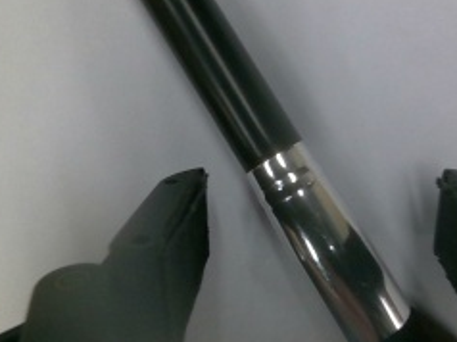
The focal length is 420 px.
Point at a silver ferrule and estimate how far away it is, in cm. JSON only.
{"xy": [350, 275], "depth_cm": 10.2}
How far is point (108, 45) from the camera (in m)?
0.12
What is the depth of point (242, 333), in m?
0.12
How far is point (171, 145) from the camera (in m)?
0.12
